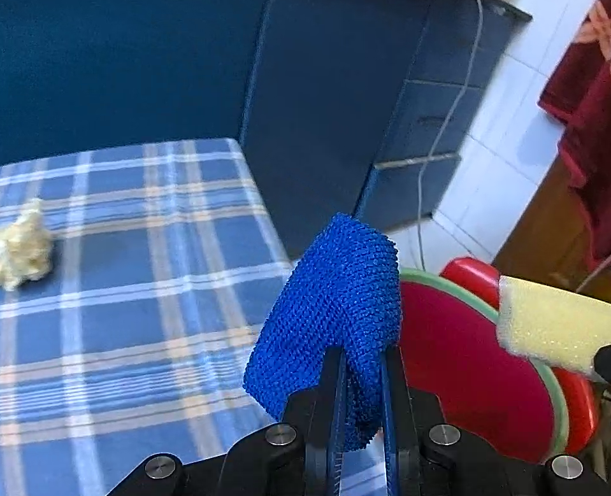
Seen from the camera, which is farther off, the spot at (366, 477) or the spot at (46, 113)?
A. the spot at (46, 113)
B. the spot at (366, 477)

A

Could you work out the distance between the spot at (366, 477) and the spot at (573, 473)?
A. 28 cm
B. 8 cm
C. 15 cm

C

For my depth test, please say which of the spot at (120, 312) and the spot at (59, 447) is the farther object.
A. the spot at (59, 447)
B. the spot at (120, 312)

B

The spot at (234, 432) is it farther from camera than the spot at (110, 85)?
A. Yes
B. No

B

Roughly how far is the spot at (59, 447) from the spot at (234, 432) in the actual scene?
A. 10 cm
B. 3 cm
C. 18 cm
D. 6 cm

A

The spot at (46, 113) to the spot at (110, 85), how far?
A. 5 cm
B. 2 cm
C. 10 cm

C

